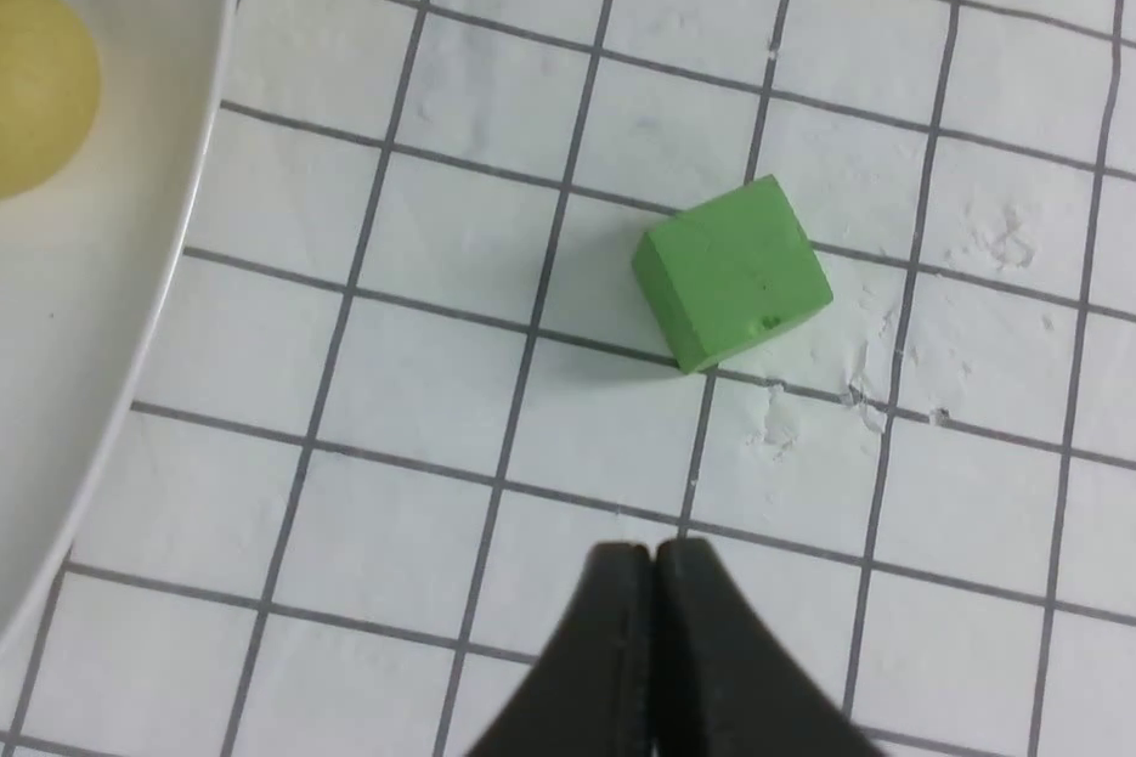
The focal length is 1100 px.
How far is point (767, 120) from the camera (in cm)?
30.3
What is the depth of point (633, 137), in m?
0.30
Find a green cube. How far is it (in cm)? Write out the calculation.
Pixel: (727, 266)
Endpoints: (697, 206), (761, 341)
Size in the image = √((761 - 697)² + (341 - 206)²) = 149 px
Actual size ≈ 3.5 cm
Distance from the camera = focal length · actual size / size in the image = 1100 · 3.5 / 149 = 25.8 cm
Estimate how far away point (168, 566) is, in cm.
26.6
